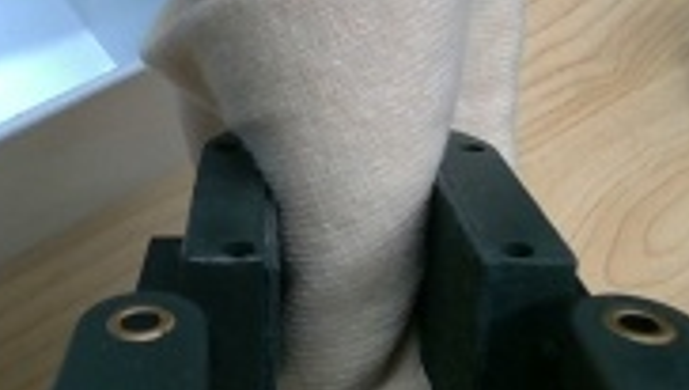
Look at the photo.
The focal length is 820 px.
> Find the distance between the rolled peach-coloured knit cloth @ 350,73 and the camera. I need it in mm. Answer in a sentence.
The rolled peach-coloured knit cloth @ 350,73 sits 83mm from the camera.
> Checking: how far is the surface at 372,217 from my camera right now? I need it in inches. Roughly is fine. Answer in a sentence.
The camera sees the surface at 372,217 at a depth of 3in.
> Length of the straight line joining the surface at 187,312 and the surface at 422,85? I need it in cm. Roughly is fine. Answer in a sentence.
The vector from the surface at 187,312 to the surface at 422,85 has a length of 3cm.
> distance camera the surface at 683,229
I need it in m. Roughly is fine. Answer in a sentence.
In this image, the depth of the surface at 683,229 is roughly 0.28m.
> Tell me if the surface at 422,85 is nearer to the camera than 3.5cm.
No.
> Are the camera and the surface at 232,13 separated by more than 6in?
No.
